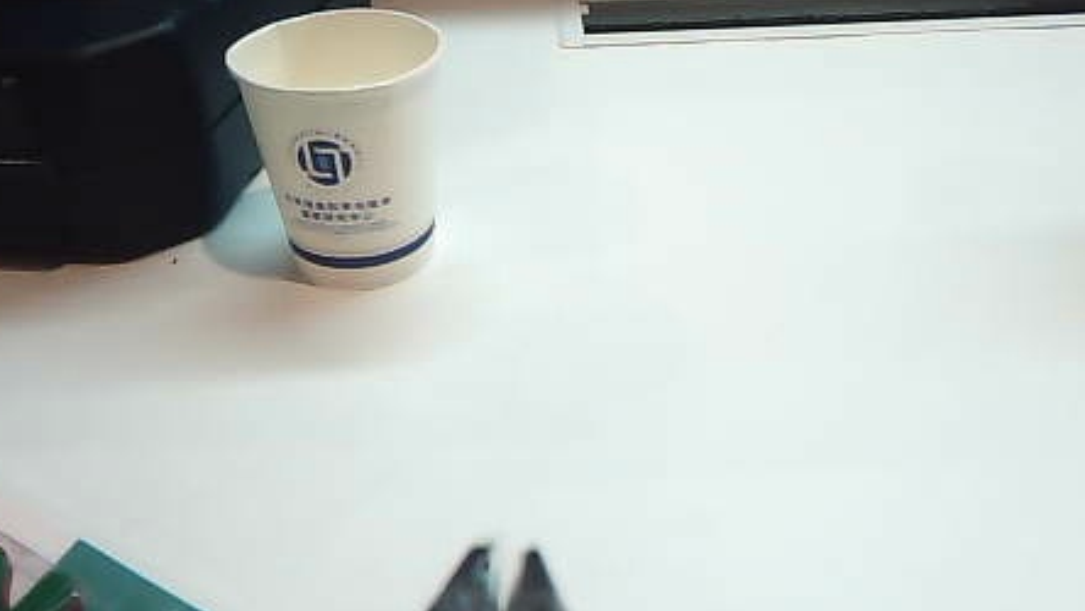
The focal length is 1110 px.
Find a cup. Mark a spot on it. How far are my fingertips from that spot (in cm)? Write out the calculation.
Where the fingertips would meet: pixel (501, 594), depth ≈ 9.5 cm
Cup: pixel (379, 54), depth ≈ 41.7 cm
Forward = object depth - fingertip depth = 41.7 - 9.5 = 32.2 cm
Right of the fingertips ≈ -7.7 cm
Down from the fingertips ≈ -7.4 cm
Total distance = √(forward² + right² + down²) = √(32.2² + (-7.7)² + (-7.4)²) = 33.9 cm
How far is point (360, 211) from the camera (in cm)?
38.8
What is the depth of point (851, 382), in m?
0.358
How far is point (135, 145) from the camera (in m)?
0.408
